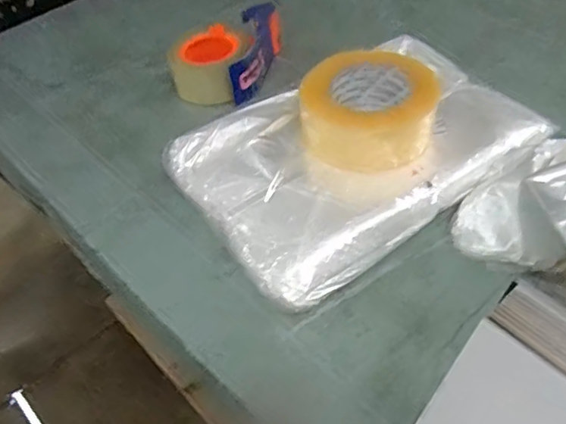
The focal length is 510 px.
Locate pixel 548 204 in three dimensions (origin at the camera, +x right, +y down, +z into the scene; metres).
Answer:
(0.185, -0.006, 0.347)

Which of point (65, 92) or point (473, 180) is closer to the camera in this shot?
point (473, 180)

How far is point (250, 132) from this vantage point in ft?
1.74

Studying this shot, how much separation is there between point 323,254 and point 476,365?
0.492ft

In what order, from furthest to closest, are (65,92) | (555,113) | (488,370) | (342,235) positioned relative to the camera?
(65,92) > (555,113) > (342,235) > (488,370)

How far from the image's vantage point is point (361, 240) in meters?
0.44

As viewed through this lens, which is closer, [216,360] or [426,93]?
[216,360]

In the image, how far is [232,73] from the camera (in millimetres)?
611

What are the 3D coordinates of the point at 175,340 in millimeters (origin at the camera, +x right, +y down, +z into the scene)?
(-88, 106, 424)

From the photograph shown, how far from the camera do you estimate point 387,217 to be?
453 millimetres

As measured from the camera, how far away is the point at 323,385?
38.5 centimetres

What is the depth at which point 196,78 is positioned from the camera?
24.20 inches

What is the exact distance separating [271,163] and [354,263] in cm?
13.3

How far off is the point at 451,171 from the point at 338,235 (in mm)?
133

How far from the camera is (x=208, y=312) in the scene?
0.44 meters

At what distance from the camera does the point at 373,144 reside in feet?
1.63

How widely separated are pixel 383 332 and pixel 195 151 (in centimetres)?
25.6

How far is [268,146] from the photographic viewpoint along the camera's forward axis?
0.52m

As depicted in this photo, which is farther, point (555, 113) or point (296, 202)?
point (555, 113)

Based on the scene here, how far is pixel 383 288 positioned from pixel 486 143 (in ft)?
0.61

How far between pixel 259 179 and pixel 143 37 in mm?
368

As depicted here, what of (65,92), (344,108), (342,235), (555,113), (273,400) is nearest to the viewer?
(273,400)

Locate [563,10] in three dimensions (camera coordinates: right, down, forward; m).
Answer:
(0.401, -0.289, 0.714)
